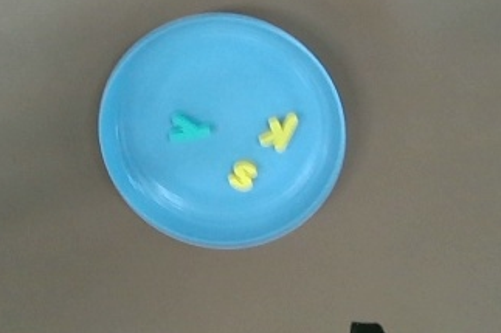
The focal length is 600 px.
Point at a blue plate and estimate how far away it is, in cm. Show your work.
Location: (213, 82)
Endpoints: (100, 130), (345, 130)
Size in pixels = 345 - 100 = 245 px
Real size: about 19.7 cm
Distance from the camera = focal length * real size / size in pixels = 600 * 19.7 / 245 = 48.2 cm
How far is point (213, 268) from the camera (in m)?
0.547
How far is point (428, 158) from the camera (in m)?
0.495
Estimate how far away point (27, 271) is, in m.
0.568
